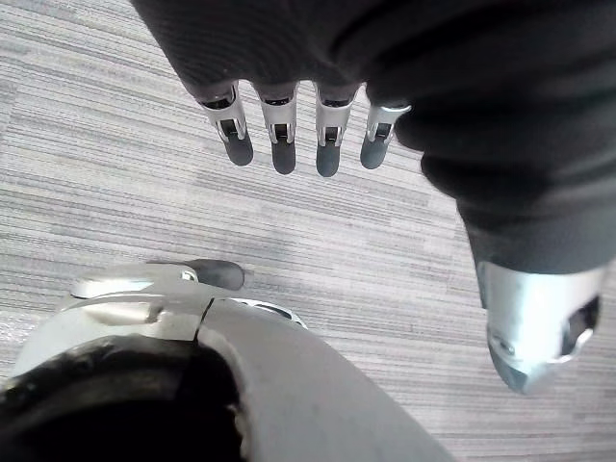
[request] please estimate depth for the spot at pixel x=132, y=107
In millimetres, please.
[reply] 509 millimetres
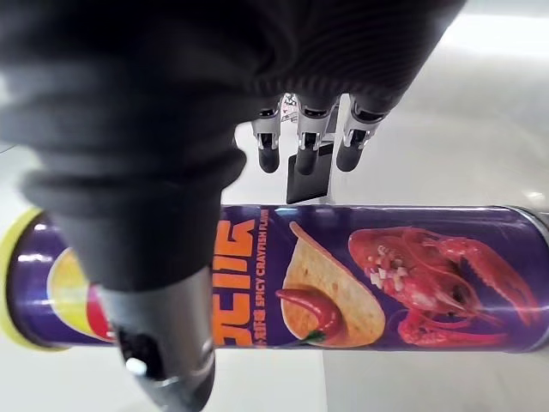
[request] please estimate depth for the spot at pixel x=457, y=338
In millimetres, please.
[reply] 106 millimetres
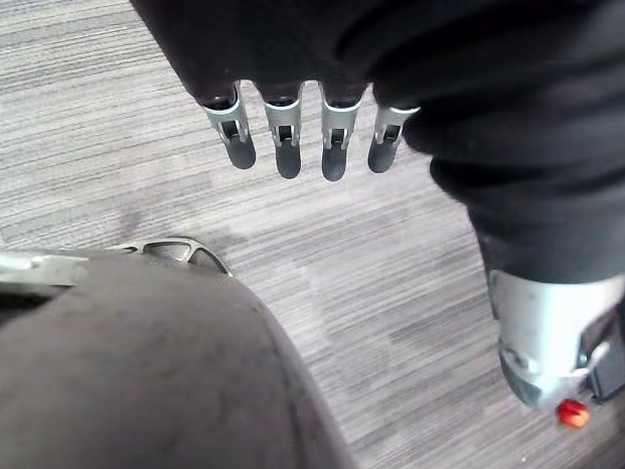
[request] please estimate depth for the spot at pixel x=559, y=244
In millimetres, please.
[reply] 66 millimetres
